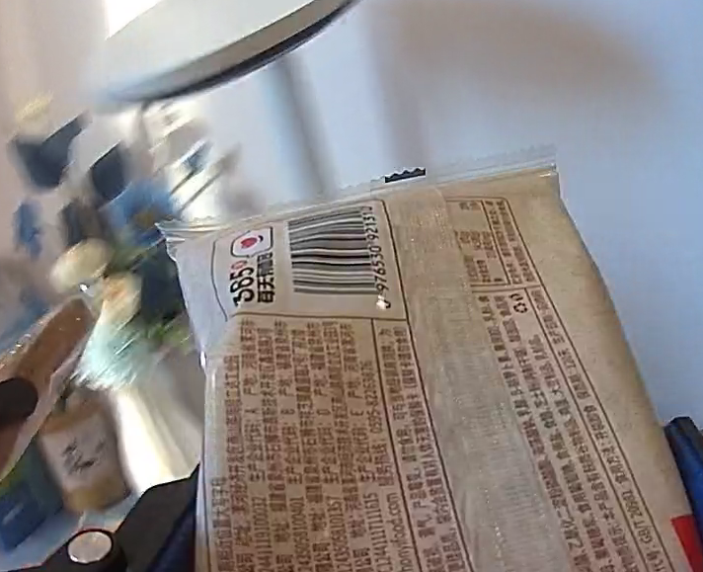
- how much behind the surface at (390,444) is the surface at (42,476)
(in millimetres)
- The surface at (42,476) sits 551 millimetres further back.
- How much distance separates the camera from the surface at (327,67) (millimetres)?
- The depth is 431 millimetres.
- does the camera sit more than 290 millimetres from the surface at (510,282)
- nope
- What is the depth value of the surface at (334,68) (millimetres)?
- Roughly 429 millimetres from the viewpoint.
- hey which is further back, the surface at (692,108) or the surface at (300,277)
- The surface at (692,108) is more distant.
